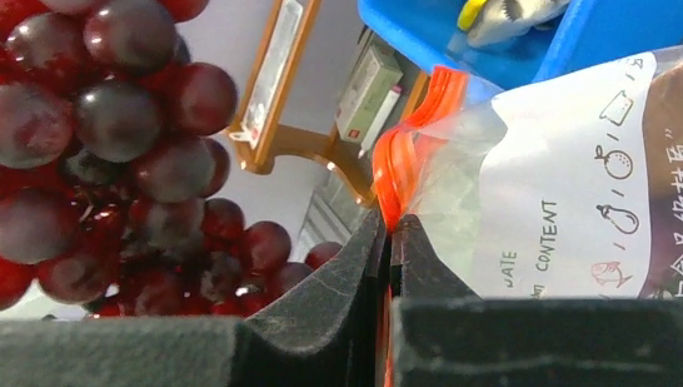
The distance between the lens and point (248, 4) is 69.7 cm.
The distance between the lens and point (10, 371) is 3.7 cm.
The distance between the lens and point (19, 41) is 13.6 cm.
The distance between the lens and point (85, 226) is 16.8 cm.
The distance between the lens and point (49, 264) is 16.3 cm.
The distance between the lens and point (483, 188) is 13.7 cm.
